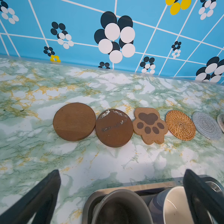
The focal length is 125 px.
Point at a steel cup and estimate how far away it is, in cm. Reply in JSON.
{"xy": [118, 207], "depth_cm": 24.9}
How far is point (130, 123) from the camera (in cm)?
37.7
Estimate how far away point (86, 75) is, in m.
0.472
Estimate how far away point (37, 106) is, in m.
0.354
